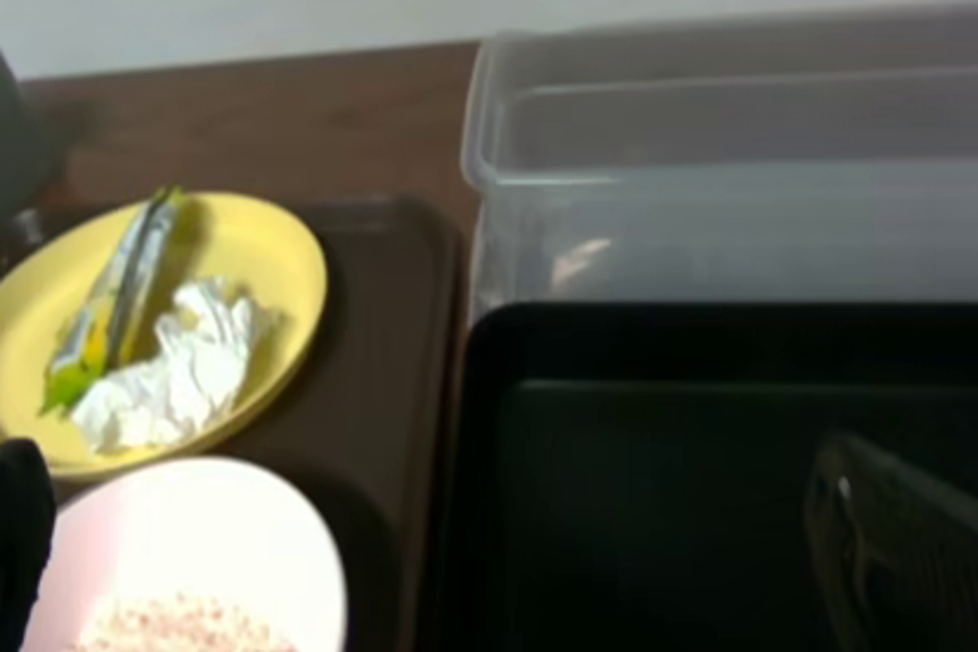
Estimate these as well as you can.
Which image half, right or left, should the arm drop a lid in so it is on the other side from the part of the white bowl seen at (201, 530)?

right

Is the horizontal gap from the yellow plate seen at (239, 239) to the left edge bigger than half the image width?

no

Which way should the camera pan to push the white bowl seen at (201, 530) out of the frame as quickly as possible: left or right?

right

